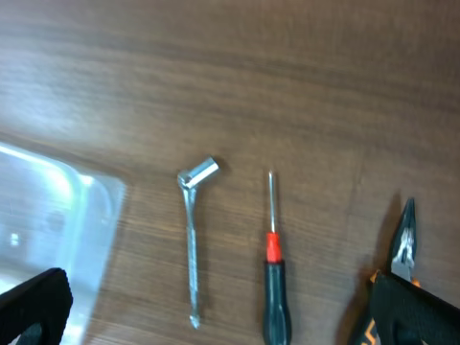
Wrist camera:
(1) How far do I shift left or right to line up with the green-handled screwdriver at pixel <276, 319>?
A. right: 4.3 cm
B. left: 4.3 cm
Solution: A.
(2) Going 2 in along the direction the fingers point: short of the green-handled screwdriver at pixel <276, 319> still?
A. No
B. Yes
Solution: B.
